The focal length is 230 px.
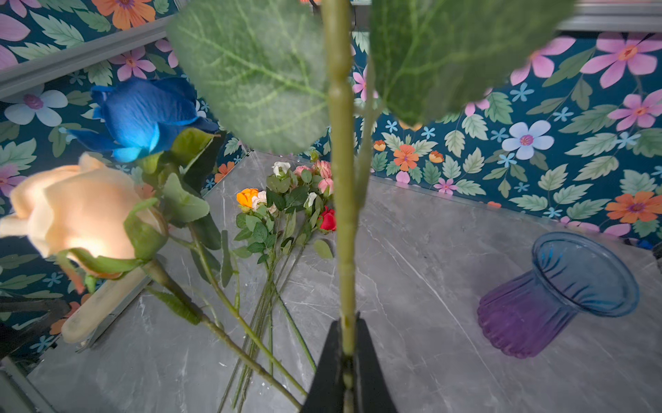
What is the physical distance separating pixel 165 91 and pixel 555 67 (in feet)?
1.774

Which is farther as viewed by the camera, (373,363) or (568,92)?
(568,92)

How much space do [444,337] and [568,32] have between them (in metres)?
0.508

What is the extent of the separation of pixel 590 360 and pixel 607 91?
0.423 meters

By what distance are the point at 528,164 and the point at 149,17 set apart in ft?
2.981

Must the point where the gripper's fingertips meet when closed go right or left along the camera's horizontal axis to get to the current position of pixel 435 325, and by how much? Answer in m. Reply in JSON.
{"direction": "right", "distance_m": 0.183}

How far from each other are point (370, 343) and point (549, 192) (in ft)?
2.122

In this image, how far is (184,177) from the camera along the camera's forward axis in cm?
14.3

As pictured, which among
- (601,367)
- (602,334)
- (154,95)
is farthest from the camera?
(602,334)

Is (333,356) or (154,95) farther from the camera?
(154,95)

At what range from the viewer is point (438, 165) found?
601 millimetres

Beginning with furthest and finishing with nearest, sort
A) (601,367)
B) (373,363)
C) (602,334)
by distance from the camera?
1. (602,334)
2. (601,367)
3. (373,363)

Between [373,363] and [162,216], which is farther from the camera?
[162,216]

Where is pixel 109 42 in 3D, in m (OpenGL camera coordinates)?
(-0.474, 0.303, -0.471)

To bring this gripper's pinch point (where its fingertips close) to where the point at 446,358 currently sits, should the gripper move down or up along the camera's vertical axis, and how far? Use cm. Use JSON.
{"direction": "down", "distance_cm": 21.3}

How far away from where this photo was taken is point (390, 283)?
51.0 centimetres

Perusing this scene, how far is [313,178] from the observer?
663mm

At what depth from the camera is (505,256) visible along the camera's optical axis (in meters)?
0.523

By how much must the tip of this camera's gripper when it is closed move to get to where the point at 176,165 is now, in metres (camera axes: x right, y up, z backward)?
(-0.102, 0.071, -0.046)

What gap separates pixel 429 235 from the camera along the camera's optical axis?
574 millimetres

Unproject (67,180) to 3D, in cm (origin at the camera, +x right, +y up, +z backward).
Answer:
(-13.0, 0.9, -11.0)

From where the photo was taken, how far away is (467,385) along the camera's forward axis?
0.389 metres

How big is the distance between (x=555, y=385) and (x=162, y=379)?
0.691 meters

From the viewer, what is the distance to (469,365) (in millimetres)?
407

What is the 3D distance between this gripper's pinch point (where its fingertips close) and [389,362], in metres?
0.403

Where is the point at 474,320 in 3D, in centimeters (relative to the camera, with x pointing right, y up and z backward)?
(25.9, -21.6, -45.0)

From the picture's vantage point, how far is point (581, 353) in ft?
1.316
